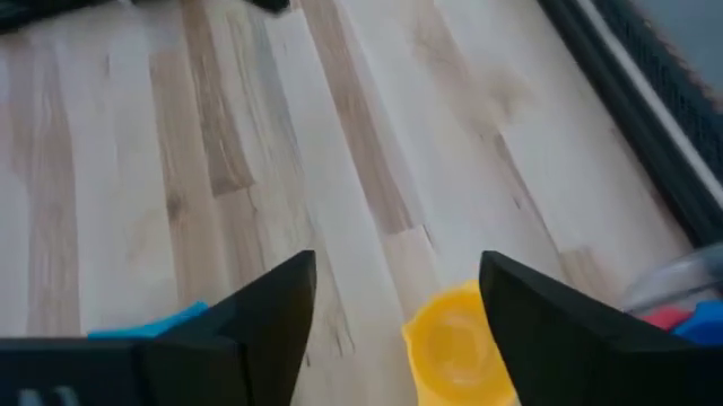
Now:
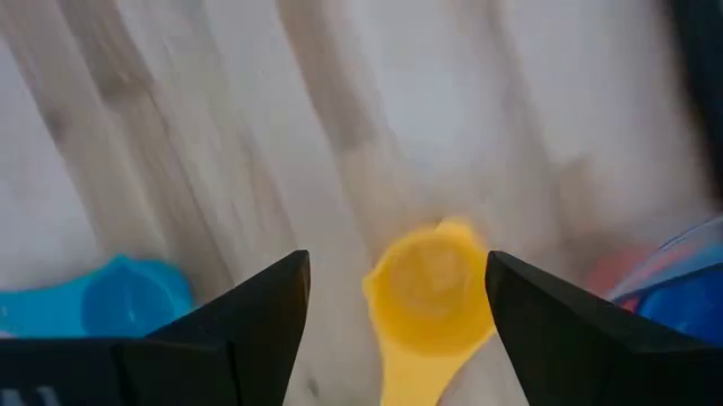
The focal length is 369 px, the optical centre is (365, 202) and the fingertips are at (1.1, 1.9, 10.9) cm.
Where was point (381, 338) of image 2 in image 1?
[415, 377]
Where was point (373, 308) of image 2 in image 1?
[408, 348]
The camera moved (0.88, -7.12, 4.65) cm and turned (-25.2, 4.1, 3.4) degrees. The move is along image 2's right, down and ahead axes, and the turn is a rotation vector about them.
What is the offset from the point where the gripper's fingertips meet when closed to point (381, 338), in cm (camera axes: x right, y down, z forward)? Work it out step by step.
Match in image 1: (415, 377)
Lens distortion: small
Without the rotation = (415, 377) rotated by (25.2, -4.1, -3.4) degrees = (389, 200)
Disparity in y = 200 − 338 = -138 px
Pixels from centre = 200 − 202 = -2 px
Depth = (focal length × move down − pixels from centre × move ahead) / disparity = (369 × (-7.12) − (-2) × 4.65) / (-138) = (-2627.28 − (-9.3)) / (-138) = -2617.98 / (-138) = 19.0 cm
Right of the camera = (x − centre x) × depth / focal length = (381 − 365) × 19.0 / 369 = 0.8 cm
Down from the camera = (y − centre y) × depth / focal length = (338 − 202) × 19.0 / 369 = 7.0 cm
Offset = (right, down, depth) − fingertips = (0.8, 7.0, 19.0) − (1.1, 1.9, 10.9) = (-0.3, 5.1, 8.1) cm
Between the fingers? no
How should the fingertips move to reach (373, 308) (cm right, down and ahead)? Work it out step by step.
Match in image 1: (408, 348)
Lens distortion: small
Without the rotation = (408, 348) rotated by (25.2, -4.1, -3.4) degrees = (382, 177)
Disparity in y = 177 − 308 = -131 px
Pixels from centre = 177 − 202 = -25 px
Depth = (focal length × move down − pixels from centre × move ahead) / disparity = (369 × (-7.12) − (-25) × 4.65) / (-131) = (-2627.28 − (-116.25)) / (-131) = -2511.03 / (-131) = 19.2 cm
Right of the camera = (x − centre x) × depth / focal length = (373 − 365) × 19.2 / 369 = 0.4 cm
Down from the camera = (y − centre y) × depth / focal length = (308 − 202) × 19.2 / 369 = 5.5 cm
Offset = (right, down, depth) − fingertips = (0.4, 5.5, 19.2) − (1.1, 1.9, 10.9) = (-0.7, 3.6, 8.3) cm
Between the fingers? no
